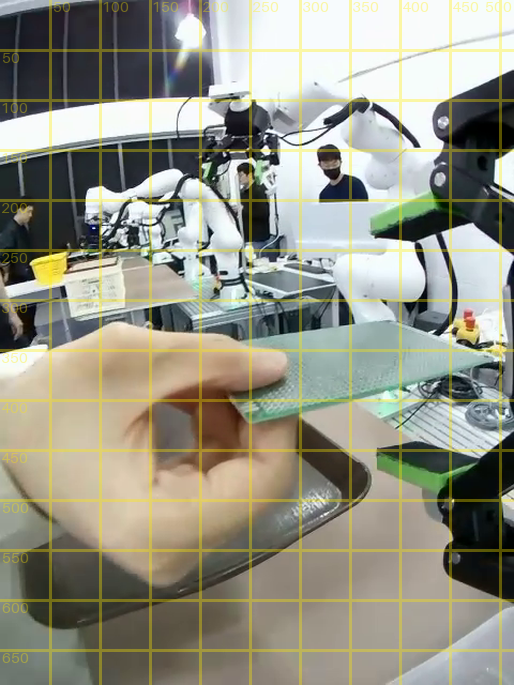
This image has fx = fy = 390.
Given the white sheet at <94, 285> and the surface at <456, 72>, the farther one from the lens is the surface at <456, 72>.
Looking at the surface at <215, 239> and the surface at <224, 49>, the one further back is the surface at <224, 49>.
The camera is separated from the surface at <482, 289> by 234cm.
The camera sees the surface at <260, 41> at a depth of 401cm.
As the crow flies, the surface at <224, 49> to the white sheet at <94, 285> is 527cm.
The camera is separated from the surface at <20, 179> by 459cm.
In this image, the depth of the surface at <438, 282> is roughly 269cm.
